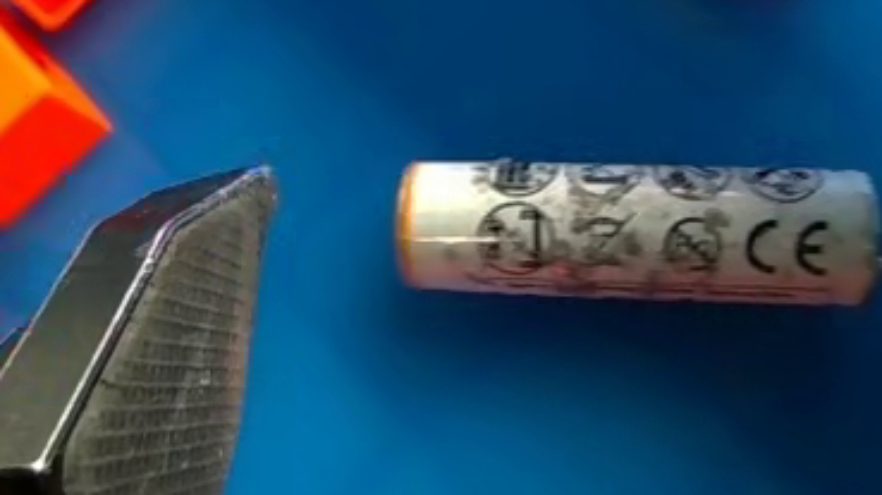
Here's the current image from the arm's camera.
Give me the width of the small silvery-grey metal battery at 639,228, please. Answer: Approx. 1.5 cm
